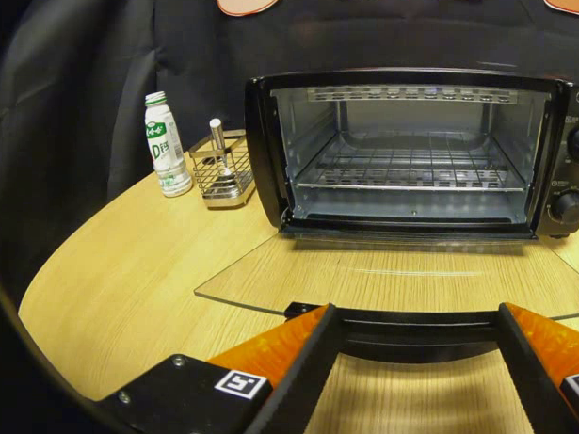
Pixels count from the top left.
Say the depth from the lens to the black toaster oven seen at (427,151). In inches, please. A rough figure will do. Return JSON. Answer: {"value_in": 16}
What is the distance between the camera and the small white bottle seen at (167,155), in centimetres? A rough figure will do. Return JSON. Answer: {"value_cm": 47}
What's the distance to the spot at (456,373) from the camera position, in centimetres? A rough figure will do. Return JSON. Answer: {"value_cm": 17}
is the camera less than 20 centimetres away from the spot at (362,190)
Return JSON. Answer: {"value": false}
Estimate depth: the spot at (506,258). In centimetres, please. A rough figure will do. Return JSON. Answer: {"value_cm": 24}
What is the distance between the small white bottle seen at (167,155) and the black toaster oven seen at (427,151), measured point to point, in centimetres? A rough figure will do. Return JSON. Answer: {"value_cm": 41}
